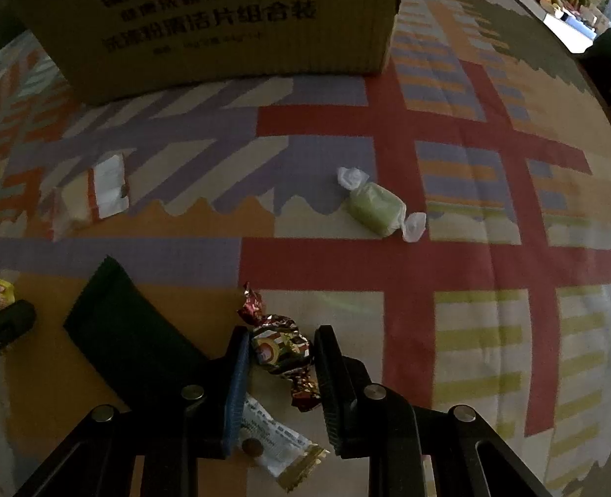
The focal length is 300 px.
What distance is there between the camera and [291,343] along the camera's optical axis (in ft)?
0.361

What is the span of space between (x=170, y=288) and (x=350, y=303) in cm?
8.7

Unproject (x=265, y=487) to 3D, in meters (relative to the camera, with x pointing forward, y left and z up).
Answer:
(0.107, 0.016, -0.110)

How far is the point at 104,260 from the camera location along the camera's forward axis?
13.7cm

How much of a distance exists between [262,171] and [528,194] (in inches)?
6.47

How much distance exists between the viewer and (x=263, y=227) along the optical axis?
0.148 meters

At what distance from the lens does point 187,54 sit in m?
0.154

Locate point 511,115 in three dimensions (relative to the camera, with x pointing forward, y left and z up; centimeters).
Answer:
(17.3, -15.7, 9.9)

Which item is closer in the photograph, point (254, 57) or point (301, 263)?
point (301, 263)

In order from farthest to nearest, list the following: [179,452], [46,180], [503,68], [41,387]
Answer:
[503,68] > [46,180] > [41,387] > [179,452]

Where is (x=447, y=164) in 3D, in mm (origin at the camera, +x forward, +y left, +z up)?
(158, -83, 48)

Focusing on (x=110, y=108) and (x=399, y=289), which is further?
(x=110, y=108)

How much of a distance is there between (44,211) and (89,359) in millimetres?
120

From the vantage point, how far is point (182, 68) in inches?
6.49

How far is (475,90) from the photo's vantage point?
181 millimetres

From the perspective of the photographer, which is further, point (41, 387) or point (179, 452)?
point (41, 387)

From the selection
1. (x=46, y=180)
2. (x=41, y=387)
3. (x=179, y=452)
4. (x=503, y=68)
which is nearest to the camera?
(x=179, y=452)

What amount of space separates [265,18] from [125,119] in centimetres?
12.4

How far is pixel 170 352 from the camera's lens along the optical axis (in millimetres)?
120

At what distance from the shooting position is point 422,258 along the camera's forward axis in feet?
0.461

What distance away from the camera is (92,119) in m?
0.182

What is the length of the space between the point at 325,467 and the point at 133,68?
0.851 feet

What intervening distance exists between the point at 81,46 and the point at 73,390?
0.216 meters
